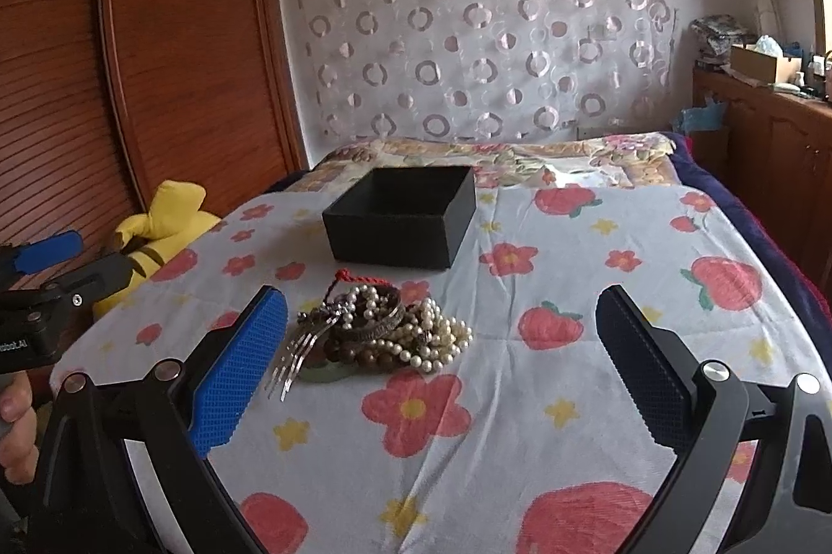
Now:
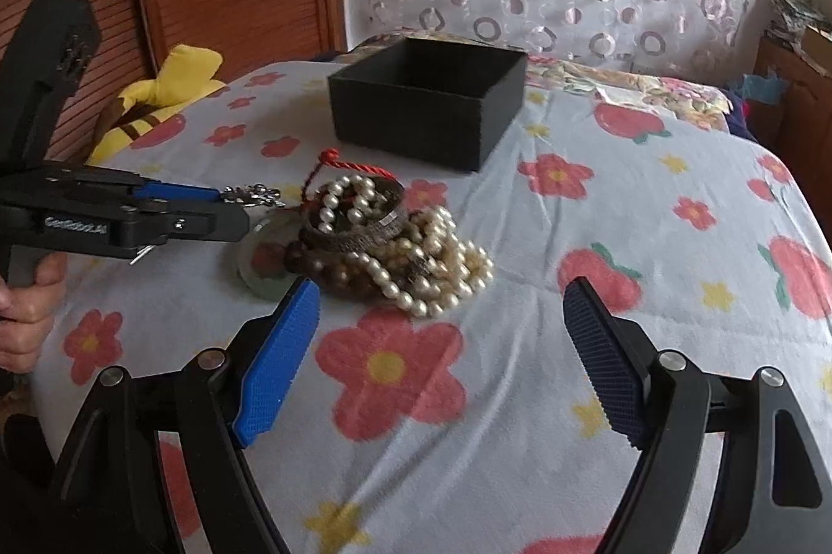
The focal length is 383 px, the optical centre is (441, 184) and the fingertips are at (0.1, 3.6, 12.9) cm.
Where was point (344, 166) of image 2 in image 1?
[354, 280]
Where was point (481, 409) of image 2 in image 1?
[482, 421]
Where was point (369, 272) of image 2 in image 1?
[388, 350]
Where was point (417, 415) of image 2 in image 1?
[440, 433]
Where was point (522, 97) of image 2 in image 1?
[475, 201]
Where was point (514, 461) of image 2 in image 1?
[512, 450]
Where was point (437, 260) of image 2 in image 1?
[433, 334]
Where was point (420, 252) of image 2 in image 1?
[420, 330]
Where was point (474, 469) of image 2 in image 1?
[487, 459]
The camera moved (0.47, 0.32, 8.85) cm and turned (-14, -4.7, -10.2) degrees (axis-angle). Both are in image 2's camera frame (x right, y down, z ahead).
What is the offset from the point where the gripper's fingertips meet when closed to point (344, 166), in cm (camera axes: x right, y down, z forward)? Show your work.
Match in image 1: (354, 280)
Lens distortion: too large to triangulate
Depth ≈ 21.8 cm
Right of the camera ≈ -5.7 cm
Down from the camera ≈ -1.0 cm
From the fingertips = (right, down, depth) - fingertips = (-5.7, -1.0, 21.8) - (0.1, 3.6, 12.9) = (-5.8, -4.6, 8.9) cm
Between the fingers? no
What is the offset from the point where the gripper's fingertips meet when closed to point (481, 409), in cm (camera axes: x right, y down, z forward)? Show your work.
Match in image 1: (482, 421)
Lens distortion: too large to triangulate
Depth ≈ 13.5 cm
Right of the camera ≈ 1.6 cm
Down from the camera ≈ 9.1 cm
From the fingertips = (right, down, depth) - fingertips = (1.6, 9.1, 13.5) - (0.1, 3.6, 12.9) = (1.5, 5.5, 0.6) cm
Between the fingers? no
